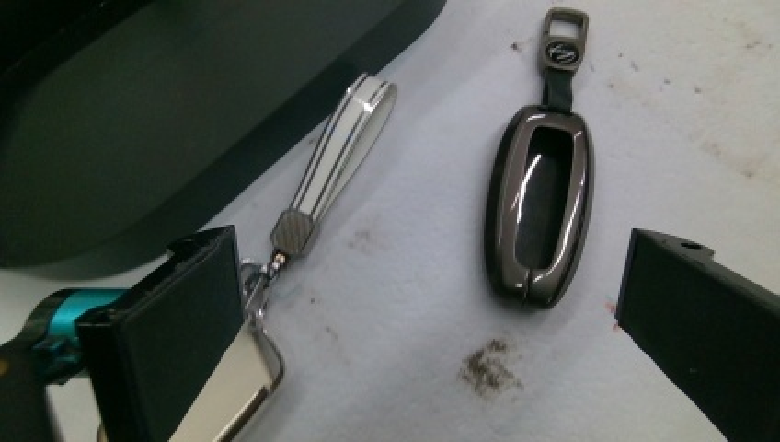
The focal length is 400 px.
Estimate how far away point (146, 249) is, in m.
0.17
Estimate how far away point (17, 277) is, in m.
0.18
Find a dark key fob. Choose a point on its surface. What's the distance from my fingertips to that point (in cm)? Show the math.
Where the fingertips would meet: pixel (424, 247), depth ≈ 11.4 cm
Dark key fob: pixel (539, 196), depth ≈ 16.0 cm
Ahead = object depth - fingertip depth = 16.0 - 11.4 = 4.6 cm
Right of the fingertips ≈ 5.0 cm
Down from the fingertips ≈ -1.7 cm
Distance = sqrt(ahead^2 + right^2 + down^2) = sqrt(4.6^2 + 5.0^2 + (-1.7)^2) = 7.0 cm
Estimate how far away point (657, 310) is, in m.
0.08
